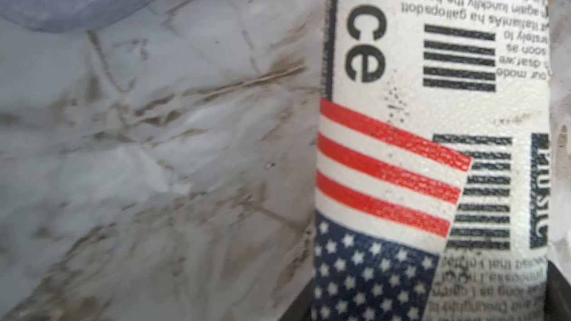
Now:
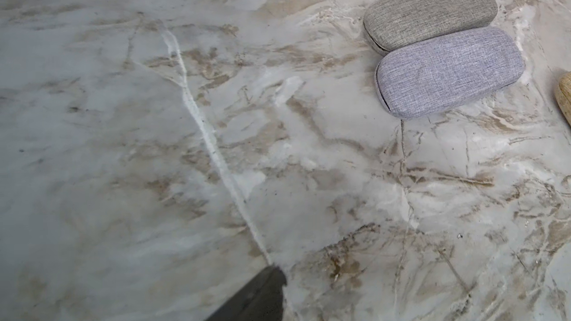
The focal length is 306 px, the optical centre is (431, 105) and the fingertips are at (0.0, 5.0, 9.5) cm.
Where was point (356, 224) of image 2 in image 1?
[61, 246]
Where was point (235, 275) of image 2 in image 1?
out of view
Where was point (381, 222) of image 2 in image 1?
[115, 217]
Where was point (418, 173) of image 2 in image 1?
[161, 108]
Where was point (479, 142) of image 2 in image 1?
[264, 13]
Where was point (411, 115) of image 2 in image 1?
[72, 19]
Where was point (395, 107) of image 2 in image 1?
[24, 18]
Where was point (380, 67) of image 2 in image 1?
out of view
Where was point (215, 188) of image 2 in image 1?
out of view
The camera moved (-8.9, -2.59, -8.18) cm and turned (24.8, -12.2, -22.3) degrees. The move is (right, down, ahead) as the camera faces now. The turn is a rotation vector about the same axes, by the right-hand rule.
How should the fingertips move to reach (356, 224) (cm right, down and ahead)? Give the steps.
In image 1: (61, 246)
Lens distortion: small
Without the rotation = (61, 246) rotated by (-24.8, 12.2, 22.3) degrees = (94, 233)
Parallax in x = 94 - 356 = -262 px
Pixels from centre = 94 - 431 = -337 px
Depth = (focal length * move right - pixels from centre * move ahead) / parallax = (306 * (-8.9) - (-337) * (-8.18)) / (-262) = (-2723.4 - 2756.66) / (-262) = -5480.06 / (-262) = 20.9 cm
Right of the camera ~ -5.1 cm
Down from the camera ~ 7.6 cm
Offset = (right, down, depth) - fingertips = (-5.1, 7.6, 20.9) - (0.0, 5.0, 9.5) = (-5.1, 2.6, 11.4) cm
Would the fingertips close on that exact spot? no
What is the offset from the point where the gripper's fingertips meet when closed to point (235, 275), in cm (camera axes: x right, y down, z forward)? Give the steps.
In image 1: out of view, so can't triangulate
Depth by eye ~ 17.9 cm
Right of the camera ~ -11.4 cm
Down from the camera ~ 9.3 cm
Offset = (right, down, depth) - fingertips = (-11.4, 9.3, 17.9) - (0.0, 5.0, 9.5) = (-11.4, 4.3, 8.4) cm
Would the fingertips close on that exact spot? no
